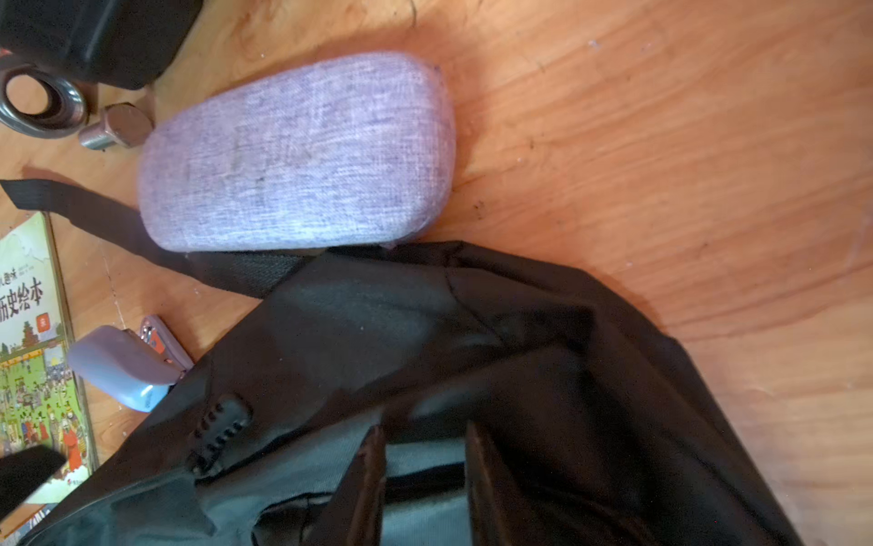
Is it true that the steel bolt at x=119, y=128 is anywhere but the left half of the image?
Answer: no
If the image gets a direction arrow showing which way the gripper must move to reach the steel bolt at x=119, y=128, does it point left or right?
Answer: left
